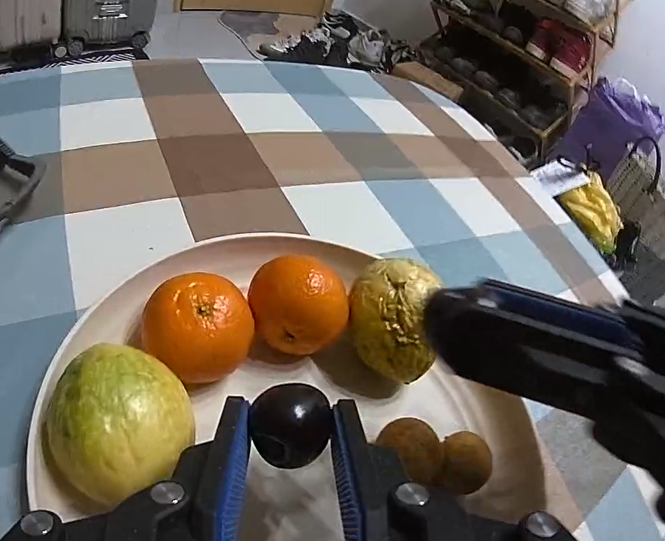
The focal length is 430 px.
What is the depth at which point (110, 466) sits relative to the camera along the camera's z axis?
3.69 inches

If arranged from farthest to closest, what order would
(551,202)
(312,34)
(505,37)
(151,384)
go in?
(312,34), (505,37), (551,202), (151,384)

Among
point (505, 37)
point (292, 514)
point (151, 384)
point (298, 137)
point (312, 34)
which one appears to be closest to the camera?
point (151, 384)

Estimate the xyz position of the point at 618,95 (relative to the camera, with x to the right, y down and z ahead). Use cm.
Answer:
(89.2, -54.7, 103.5)

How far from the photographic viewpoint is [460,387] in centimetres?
19.4

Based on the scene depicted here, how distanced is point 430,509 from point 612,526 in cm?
20.2

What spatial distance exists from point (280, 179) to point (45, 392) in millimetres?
194

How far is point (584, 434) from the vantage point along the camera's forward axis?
0.211 metres

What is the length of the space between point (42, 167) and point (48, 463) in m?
0.155

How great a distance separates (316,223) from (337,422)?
0.159 m

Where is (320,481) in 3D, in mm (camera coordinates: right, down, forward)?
(-3, 79, 149)

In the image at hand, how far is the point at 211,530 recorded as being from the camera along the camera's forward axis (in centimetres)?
6.6

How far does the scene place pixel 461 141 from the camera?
1.352 feet

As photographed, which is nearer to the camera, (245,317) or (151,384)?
(151,384)

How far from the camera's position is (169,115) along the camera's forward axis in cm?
28.5

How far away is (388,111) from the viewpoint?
0.401 meters

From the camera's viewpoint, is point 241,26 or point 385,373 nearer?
point 385,373

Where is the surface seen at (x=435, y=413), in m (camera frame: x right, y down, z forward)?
(0.048, 0.064, 0.185)

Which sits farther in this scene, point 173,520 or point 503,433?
point 503,433

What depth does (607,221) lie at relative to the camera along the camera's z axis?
71.6cm

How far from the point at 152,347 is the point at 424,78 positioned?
1.484m

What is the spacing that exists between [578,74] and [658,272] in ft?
2.267

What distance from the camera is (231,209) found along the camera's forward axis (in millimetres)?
237
